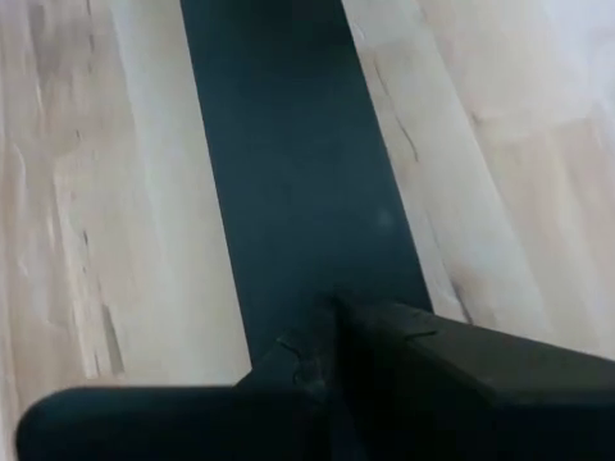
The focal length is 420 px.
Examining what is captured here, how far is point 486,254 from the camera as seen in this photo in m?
0.122

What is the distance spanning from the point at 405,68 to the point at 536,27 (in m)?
0.040

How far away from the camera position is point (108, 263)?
13.4 cm

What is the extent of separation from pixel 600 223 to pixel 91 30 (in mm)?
176

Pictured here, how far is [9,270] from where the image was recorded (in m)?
0.138

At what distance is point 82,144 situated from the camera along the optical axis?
140 millimetres

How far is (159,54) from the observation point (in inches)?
5.52

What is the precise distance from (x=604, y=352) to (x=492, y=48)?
0.094m

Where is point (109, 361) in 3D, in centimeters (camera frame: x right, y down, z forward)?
(-6.3, 4.2, 13.0)

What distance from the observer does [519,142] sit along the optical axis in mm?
124

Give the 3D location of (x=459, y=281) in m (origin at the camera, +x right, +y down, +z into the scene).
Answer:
(0.044, 0.015, 0.122)

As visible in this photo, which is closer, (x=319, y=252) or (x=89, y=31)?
(x=319, y=252)

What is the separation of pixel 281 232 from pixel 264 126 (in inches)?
1.33

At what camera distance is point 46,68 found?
0.144 meters

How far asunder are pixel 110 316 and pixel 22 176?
0.197 ft

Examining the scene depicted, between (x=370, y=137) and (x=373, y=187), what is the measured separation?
15 millimetres

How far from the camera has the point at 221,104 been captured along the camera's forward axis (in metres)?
0.132

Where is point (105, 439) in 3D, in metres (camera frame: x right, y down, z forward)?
(-0.018, 0.018, 0.035)

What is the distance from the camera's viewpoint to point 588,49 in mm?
125

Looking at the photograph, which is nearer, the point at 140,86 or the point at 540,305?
the point at 540,305
